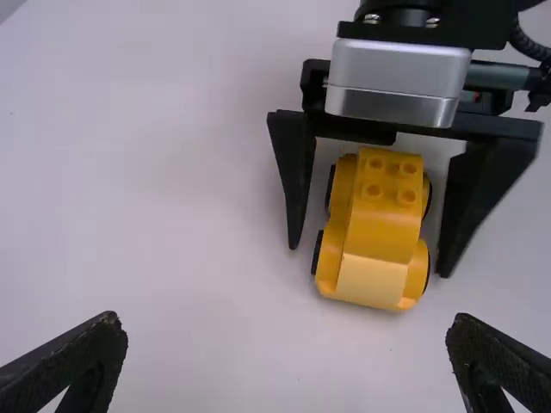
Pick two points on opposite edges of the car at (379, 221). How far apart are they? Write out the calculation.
True size ≈ 8.4 cm
Edge pixels: (364, 305), (392, 150)
Apparent size = √((392 - 364)² + (305 - 150)²) = 158 px
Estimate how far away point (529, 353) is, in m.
0.069
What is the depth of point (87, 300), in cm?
19.8
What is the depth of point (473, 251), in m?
0.206
